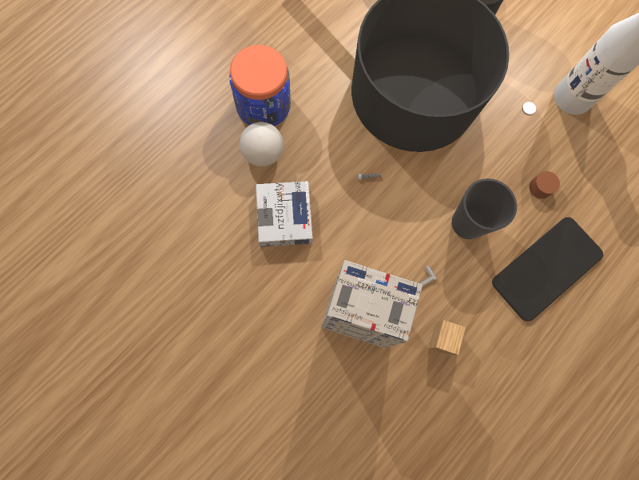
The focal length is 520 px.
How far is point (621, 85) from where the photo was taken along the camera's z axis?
80.4 centimetres

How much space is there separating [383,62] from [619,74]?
1.056 feet

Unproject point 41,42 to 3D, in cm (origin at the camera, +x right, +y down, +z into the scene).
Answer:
(-42.3, -30.1, 78.4)

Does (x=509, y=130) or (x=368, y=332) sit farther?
(x=509, y=130)

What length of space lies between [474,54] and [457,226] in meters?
0.265

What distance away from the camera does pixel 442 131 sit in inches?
27.48

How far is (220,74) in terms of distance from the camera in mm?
782

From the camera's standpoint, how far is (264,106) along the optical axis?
69.3 centimetres

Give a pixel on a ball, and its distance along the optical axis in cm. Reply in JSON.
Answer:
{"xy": [261, 144], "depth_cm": 69.4}

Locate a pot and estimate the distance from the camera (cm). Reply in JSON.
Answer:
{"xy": [426, 70], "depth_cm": 79.3}

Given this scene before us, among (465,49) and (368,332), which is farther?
(465,49)

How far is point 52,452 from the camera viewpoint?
2.118 feet

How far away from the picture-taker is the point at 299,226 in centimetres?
70.0

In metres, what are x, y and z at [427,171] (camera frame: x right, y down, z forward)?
(0.159, -0.100, 0.756)

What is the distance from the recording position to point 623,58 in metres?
0.651

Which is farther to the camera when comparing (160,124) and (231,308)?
(160,124)

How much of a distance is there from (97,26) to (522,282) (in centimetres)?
73.8

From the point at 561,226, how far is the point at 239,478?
55.5 centimetres

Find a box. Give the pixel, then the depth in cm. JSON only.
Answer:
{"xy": [283, 214], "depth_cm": 70.3}

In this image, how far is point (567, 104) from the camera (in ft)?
2.536

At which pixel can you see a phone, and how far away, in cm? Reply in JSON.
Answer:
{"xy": [547, 269], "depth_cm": 71.9}
